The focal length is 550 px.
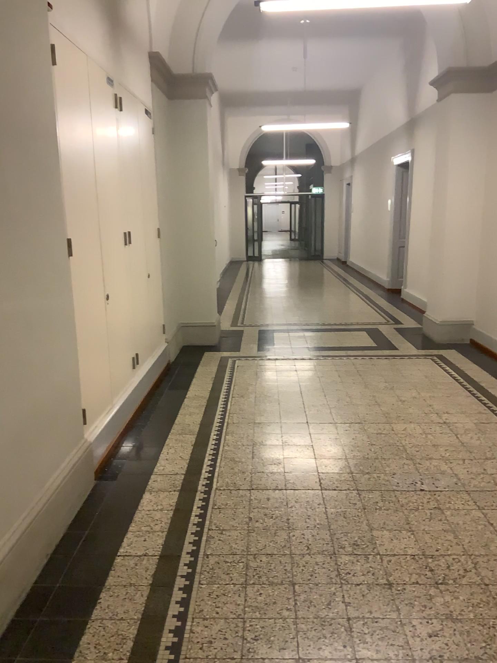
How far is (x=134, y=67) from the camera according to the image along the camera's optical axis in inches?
179

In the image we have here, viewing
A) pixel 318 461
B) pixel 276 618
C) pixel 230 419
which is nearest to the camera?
pixel 276 618

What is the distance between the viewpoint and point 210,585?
2.32 meters

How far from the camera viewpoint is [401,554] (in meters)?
2.50

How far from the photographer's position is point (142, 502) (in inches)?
118

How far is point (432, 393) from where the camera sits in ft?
15.3

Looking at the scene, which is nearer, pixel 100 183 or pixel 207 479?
pixel 207 479

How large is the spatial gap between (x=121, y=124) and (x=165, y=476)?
264 cm

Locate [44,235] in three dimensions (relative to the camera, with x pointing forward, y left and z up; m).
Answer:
(2.57, 0.95, 0.41)

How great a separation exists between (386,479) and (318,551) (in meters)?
0.83

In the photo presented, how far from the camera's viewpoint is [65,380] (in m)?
2.86

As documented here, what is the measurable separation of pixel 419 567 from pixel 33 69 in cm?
280

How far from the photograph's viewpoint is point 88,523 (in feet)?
9.12

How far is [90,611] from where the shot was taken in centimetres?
218

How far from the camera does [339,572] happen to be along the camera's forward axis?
7.83ft

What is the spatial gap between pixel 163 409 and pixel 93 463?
1.25 m

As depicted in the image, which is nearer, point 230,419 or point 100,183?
point 100,183

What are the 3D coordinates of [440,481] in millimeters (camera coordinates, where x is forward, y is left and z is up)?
(3148, -1102, -901)

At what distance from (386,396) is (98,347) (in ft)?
7.92

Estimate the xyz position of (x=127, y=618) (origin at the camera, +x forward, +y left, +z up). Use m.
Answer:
(2.14, 0.47, -1.14)

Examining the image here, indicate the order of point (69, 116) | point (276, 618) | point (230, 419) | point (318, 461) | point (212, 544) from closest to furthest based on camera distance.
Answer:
point (276, 618) < point (212, 544) < point (69, 116) < point (318, 461) < point (230, 419)

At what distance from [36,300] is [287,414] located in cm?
232

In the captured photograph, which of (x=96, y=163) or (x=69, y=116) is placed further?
(x=96, y=163)
